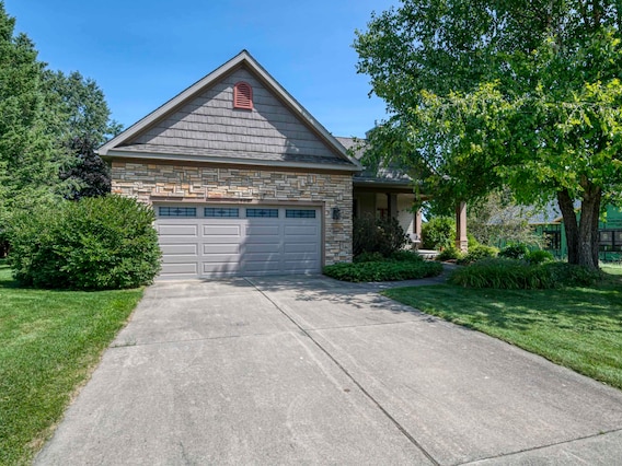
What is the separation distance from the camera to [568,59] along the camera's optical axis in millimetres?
8366

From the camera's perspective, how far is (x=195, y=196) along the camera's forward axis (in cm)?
1102

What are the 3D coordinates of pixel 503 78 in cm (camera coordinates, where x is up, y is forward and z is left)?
(359, 891, -445)

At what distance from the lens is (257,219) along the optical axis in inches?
462

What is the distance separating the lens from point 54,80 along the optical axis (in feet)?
97.7

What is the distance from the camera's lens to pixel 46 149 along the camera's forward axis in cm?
2069

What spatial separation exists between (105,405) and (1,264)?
71.2 feet

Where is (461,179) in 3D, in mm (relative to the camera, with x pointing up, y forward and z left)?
(1380, 9986, -3906)

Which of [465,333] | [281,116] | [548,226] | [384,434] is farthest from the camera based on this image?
[548,226]

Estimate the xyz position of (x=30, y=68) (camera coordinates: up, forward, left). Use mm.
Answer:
(8938, 20989, 15227)

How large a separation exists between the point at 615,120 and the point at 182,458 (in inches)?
346

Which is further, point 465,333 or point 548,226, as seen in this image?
point 548,226

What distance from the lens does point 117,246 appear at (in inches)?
348

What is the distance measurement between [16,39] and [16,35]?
3430 millimetres

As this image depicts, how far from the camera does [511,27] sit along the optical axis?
10.8 m

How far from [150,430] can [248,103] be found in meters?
10.5

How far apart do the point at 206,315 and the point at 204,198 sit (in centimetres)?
533

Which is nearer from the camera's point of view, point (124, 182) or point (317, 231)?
point (124, 182)

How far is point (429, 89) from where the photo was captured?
10.2m

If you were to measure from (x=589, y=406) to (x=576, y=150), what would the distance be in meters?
5.93

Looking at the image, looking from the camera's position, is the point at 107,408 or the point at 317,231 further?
the point at 317,231

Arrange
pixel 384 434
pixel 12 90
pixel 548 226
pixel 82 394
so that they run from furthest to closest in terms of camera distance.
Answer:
pixel 548 226 > pixel 12 90 > pixel 82 394 > pixel 384 434

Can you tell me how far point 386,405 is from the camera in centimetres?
334
